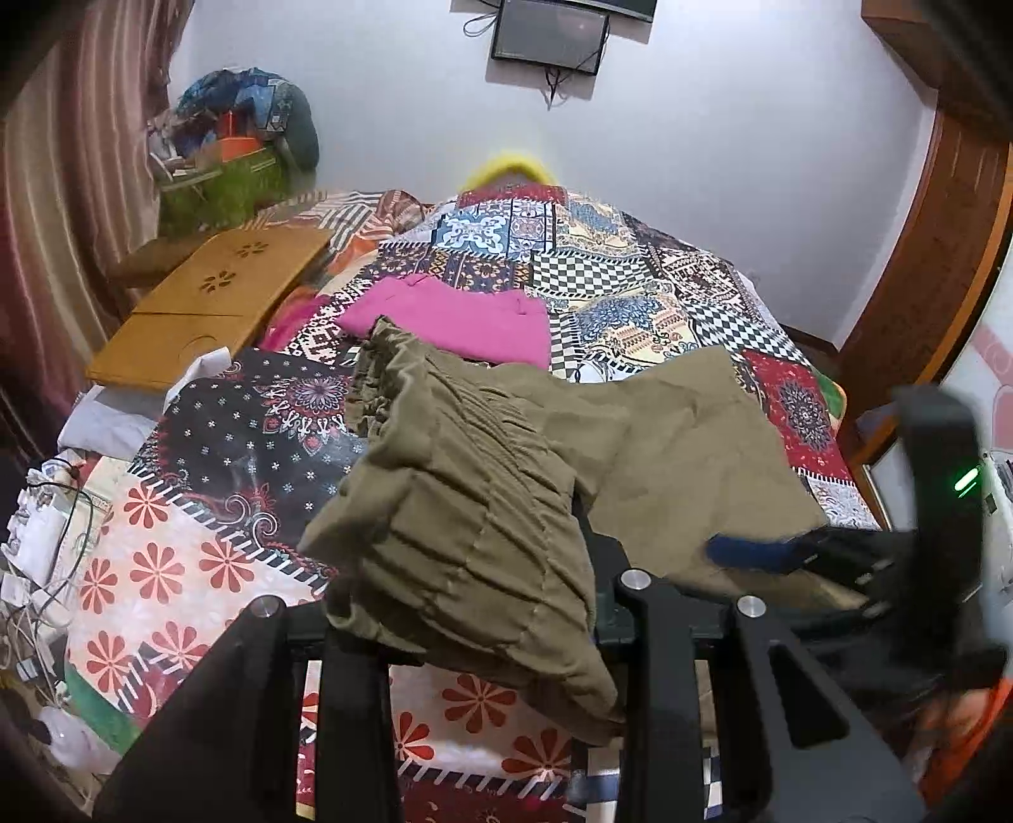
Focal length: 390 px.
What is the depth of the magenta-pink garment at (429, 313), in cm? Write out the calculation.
Real span ≈ 24.6 cm
Edge pixels: (354, 301), (549, 333)
Span in the image = √((549 - 354)² + (333 - 301)²) = 198 px
Depth = focal length · real span / span in the image = 390 · 24.6 / 198 = 48.5 cm
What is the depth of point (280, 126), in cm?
102.5
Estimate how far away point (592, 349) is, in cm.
39.9
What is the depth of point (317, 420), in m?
0.263
